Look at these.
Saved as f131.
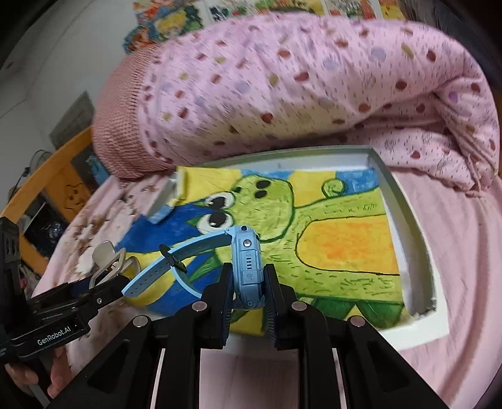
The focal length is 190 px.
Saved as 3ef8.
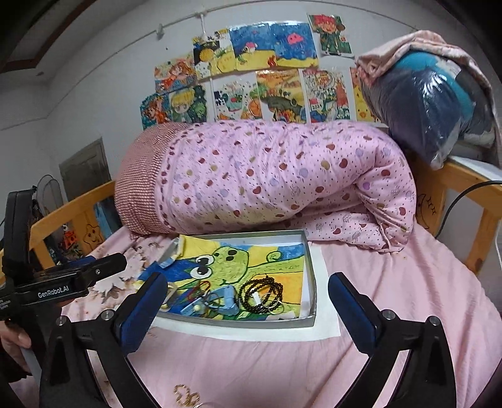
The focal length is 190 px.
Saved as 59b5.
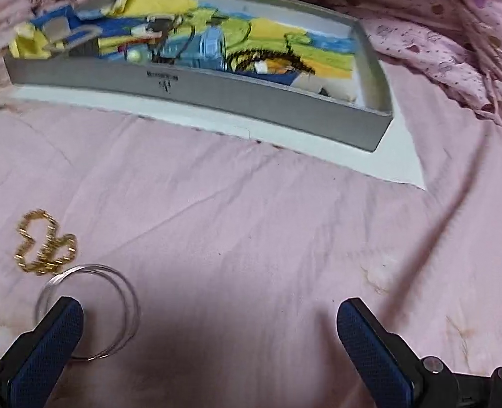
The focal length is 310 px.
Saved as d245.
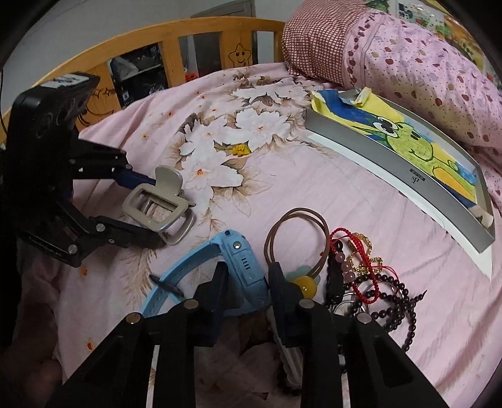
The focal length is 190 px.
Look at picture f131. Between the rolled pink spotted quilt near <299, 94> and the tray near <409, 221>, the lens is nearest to the tray.
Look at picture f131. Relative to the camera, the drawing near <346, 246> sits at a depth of 19 centimeters.
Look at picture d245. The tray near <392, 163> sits 18 centimeters from the camera.
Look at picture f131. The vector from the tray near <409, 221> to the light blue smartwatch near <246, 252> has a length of 18 centimeters.
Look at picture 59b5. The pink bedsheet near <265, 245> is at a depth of 15 centimeters.
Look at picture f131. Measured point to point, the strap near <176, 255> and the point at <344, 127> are 27 centimeters apart.
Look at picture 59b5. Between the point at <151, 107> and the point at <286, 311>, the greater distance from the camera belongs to the point at <151, 107>.
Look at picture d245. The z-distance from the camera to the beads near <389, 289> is 12 centimeters.
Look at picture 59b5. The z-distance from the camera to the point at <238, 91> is 20 centimeters.
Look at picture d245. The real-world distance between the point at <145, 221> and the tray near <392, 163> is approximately 28 centimeters.
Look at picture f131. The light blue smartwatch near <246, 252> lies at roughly 11 centimeters from the camera.
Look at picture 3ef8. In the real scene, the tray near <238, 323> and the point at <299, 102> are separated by 112 centimeters, point to point.
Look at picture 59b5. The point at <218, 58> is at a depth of 21 centimeters.
